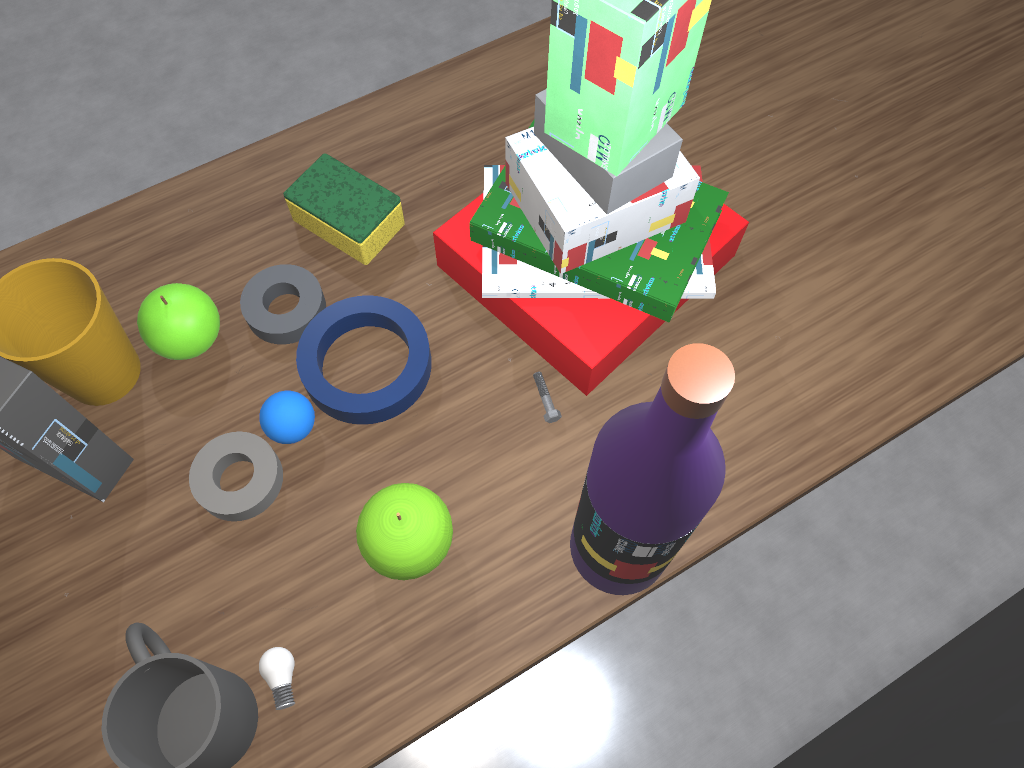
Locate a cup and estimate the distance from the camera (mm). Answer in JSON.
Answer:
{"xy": [55, 319], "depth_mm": 670}

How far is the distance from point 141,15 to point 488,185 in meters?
1.581

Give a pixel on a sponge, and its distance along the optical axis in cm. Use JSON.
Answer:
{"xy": [345, 208], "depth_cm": 72.9}

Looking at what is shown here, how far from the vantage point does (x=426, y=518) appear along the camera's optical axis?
1.927 ft

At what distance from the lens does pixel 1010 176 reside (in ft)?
2.621

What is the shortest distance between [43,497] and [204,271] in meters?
0.231

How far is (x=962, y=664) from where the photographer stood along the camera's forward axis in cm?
107.8

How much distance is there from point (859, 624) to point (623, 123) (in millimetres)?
1075

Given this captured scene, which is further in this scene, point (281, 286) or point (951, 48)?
point (951, 48)

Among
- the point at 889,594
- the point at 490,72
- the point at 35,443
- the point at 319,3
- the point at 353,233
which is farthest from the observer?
the point at 319,3

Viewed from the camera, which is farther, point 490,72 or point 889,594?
point 889,594

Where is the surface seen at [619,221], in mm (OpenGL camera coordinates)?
(80, 121, -618)

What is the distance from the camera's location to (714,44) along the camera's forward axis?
0.872 m

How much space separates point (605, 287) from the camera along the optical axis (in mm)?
656

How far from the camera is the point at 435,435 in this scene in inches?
26.79

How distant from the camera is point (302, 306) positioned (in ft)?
2.331

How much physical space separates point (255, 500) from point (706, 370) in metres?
0.400

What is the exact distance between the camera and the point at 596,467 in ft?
1.537

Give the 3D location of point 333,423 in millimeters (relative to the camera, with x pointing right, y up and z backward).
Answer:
(-147, -33, -684)
